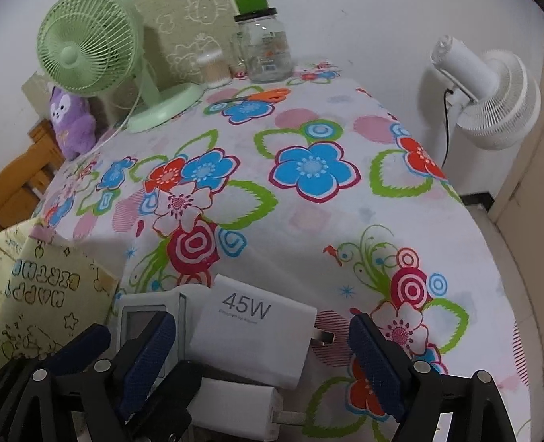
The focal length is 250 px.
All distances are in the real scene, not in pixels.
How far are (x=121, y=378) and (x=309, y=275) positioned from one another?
12.5 centimetres

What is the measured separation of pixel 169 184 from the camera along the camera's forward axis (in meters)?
0.25

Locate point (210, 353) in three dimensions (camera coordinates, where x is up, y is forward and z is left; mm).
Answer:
(-61, 99, 28)

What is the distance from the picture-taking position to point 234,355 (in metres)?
0.10

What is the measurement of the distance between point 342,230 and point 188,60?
1.709 ft

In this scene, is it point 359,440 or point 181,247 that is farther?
point 181,247

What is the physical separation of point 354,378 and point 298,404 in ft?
0.11

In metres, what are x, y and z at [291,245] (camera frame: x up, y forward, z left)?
(-0.017, 0.173, -0.014)

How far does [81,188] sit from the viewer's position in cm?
32.9

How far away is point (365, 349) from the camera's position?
86 mm

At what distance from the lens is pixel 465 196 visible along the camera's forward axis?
2.989 ft

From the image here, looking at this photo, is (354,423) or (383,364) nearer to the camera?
(383,364)

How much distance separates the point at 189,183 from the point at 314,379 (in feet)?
0.70

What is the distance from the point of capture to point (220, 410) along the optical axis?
3.62 inches

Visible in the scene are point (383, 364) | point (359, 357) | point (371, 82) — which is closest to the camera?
point (383, 364)

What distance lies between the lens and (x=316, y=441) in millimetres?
90

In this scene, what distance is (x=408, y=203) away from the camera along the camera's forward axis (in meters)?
0.18

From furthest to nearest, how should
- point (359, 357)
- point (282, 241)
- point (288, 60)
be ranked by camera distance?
point (288, 60) > point (282, 241) > point (359, 357)

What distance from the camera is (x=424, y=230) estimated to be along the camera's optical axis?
0.520 feet

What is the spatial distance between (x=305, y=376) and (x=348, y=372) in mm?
24

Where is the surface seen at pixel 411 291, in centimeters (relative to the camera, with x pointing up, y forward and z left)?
(-4.2, 13.4, -9.0)

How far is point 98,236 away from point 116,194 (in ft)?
0.22

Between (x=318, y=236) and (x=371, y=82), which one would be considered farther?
(x=371, y=82)
